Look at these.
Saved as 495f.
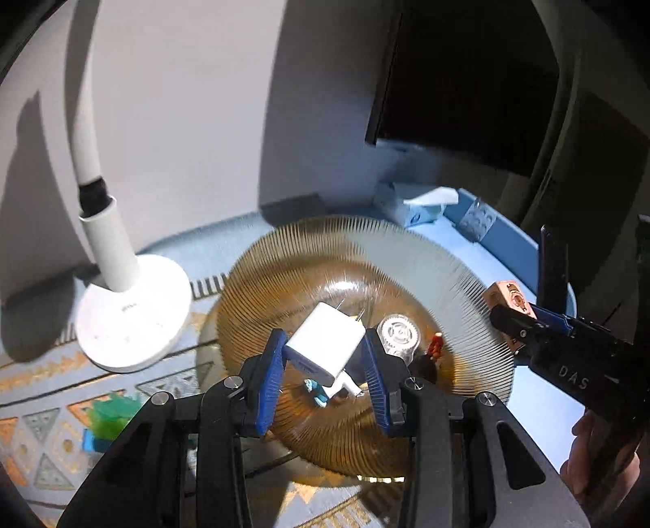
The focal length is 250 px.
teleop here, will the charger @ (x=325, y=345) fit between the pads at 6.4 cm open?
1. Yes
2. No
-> 1
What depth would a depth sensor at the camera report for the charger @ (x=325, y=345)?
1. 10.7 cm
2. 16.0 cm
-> 1
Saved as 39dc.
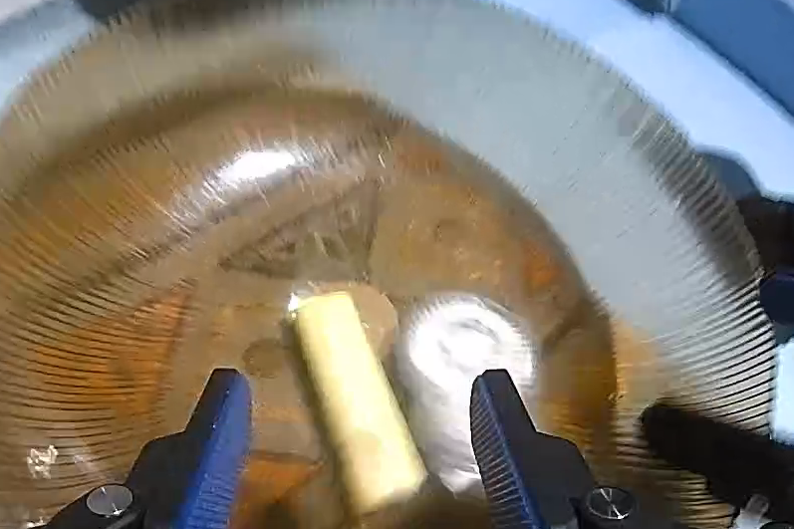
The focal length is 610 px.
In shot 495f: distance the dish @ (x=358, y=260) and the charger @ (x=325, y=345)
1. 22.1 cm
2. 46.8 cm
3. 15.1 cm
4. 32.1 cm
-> 1
